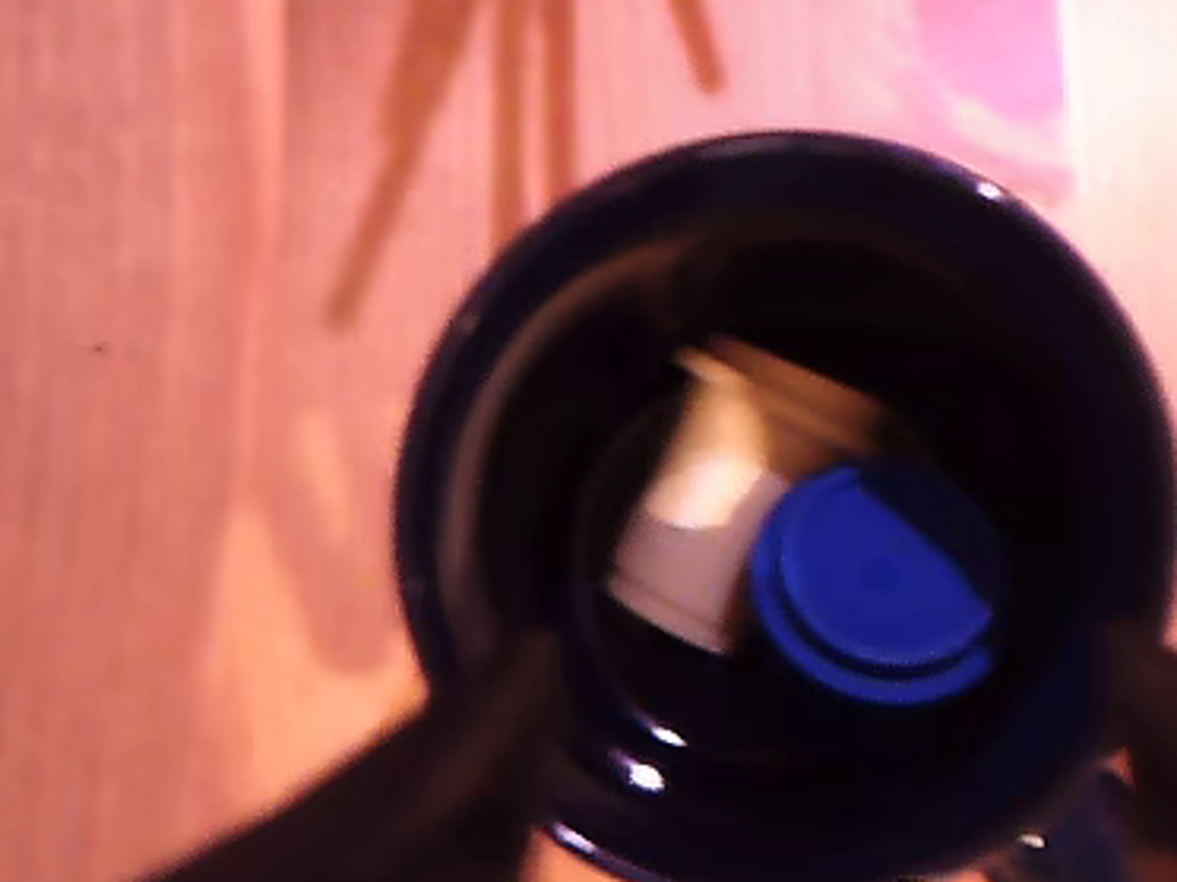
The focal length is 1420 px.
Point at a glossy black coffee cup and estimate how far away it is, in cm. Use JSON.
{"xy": [862, 260], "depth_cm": 18.0}
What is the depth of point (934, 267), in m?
0.174
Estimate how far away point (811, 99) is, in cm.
26.1
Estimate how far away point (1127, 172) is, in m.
0.259
